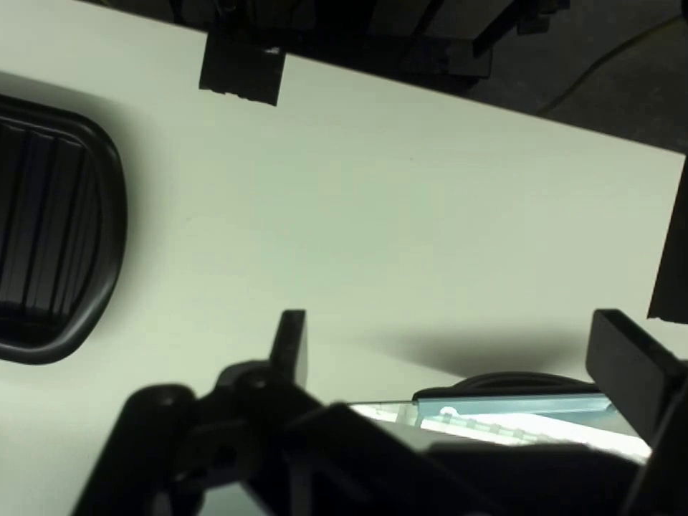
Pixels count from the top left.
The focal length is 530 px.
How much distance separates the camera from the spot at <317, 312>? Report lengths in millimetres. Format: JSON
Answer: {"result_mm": 359}
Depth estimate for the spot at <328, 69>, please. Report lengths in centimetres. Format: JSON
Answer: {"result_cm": 33.9}
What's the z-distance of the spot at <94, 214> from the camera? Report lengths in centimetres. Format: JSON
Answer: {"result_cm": 34.1}
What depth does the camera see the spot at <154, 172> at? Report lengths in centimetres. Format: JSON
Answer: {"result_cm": 34.3}
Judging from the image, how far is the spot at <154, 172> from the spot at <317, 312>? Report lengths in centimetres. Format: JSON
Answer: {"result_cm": 14.2}
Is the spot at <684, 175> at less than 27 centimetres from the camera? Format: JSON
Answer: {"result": false}
